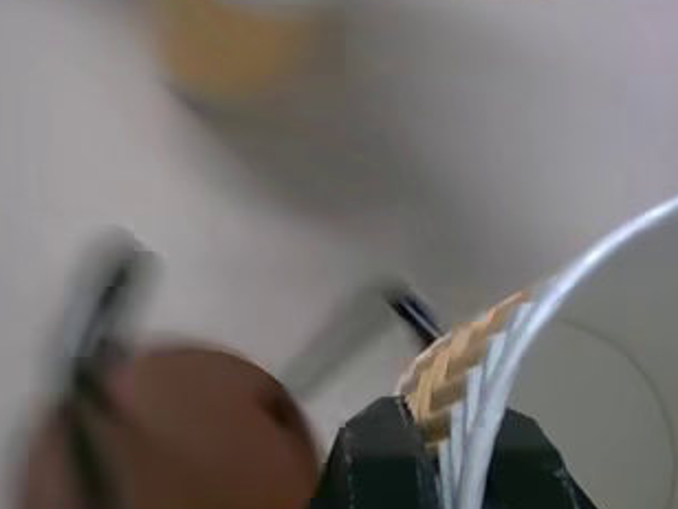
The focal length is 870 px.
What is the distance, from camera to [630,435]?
0.139m

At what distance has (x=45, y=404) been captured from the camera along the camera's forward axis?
0.282 meters

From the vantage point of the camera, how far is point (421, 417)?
3.31 inches

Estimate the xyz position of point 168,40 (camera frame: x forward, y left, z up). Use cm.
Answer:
(33.3, 6.4, 8.0)

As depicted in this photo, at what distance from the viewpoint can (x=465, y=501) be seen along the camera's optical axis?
69mm

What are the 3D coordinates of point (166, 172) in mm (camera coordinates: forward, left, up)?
(335, 66, 31)

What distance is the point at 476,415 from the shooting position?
7.3 centimetres

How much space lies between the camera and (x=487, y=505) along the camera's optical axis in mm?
70

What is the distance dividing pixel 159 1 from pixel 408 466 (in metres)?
0.277

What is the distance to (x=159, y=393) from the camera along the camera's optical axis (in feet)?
0.959

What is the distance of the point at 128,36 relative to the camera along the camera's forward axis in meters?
0.356

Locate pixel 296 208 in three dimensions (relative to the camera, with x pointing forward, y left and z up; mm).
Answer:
(349, 17, 18)

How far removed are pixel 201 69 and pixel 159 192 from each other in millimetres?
51

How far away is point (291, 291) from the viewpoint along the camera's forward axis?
33.1 centimetres

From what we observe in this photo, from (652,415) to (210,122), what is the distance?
25.0 cm
